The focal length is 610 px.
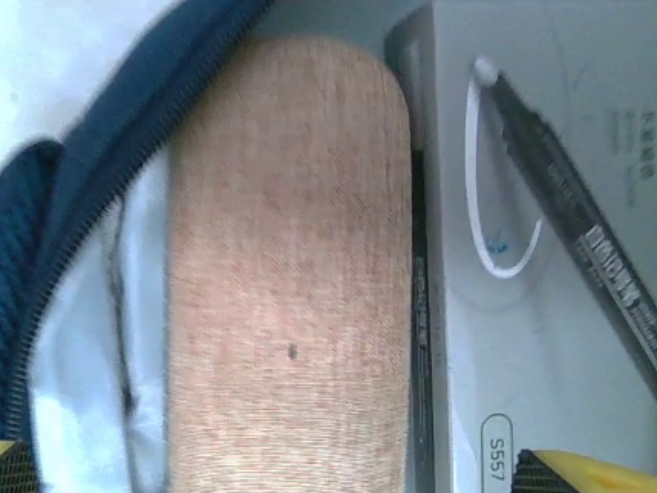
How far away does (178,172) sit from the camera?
5.86 inches

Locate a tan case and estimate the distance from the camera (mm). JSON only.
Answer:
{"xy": [287, 268], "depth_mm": 143}

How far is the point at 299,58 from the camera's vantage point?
0.145m

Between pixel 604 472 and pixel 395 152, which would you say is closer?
pixel 604 472

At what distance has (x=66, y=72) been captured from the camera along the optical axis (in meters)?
0.183

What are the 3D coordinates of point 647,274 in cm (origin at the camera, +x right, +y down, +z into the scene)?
(8.4, 0.8, 16.7)

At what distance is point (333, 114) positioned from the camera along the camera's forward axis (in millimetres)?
145

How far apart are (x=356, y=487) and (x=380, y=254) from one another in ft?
0.190

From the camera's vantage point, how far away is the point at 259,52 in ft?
0.476

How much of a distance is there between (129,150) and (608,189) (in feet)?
0.398

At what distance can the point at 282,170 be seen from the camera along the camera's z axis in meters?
0.143

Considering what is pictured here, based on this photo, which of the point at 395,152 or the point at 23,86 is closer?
the point at 395,152

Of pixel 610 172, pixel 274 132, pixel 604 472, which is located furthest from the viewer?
pixel 610 172

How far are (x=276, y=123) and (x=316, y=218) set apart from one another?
2.4 cm

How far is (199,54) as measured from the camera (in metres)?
0.136

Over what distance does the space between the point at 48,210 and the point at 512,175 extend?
0.380 feet

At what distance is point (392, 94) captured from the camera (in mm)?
152

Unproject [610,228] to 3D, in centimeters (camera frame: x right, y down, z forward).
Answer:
(7.3, -0.5, 16.4)
